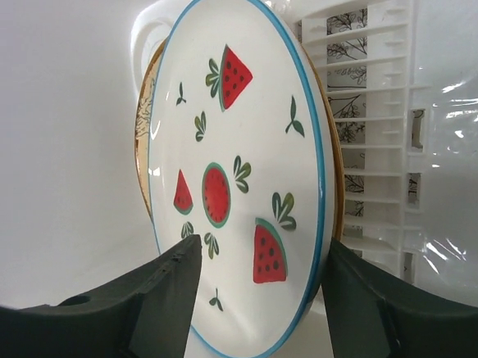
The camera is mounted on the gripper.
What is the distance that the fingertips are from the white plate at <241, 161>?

around 4.1 cm

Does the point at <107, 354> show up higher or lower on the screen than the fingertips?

lower

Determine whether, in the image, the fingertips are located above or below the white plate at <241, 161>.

below

